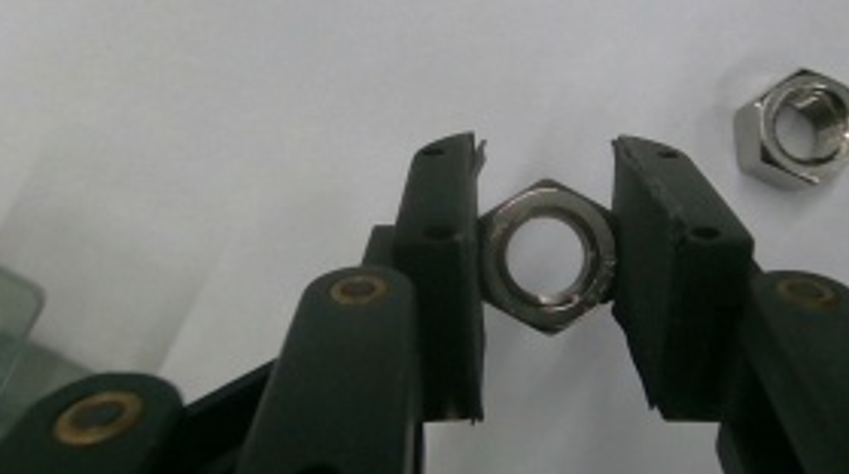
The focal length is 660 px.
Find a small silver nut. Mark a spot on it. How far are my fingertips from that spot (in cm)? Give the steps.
Where the fingertips would meet: pixel (537, 226), depth ≈ 10.8 cm
Small silver nut: pixel (810, 95), depth ≈ 12.9 cm
Forward = object depth − fingertip depth = 12.9 − 10.8 = 2.1 cm
Right of the fingertips ≈ 5.5 cm
Down from the fingertips ≈ -2.7 cm
Straight-line distance = √(forward² + right² + down²) = √(2.1² + 5.5² + (-2.7)²) = 6.5 cm
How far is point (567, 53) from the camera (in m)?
0.14
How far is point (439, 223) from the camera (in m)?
0.09
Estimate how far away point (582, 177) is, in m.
0.14
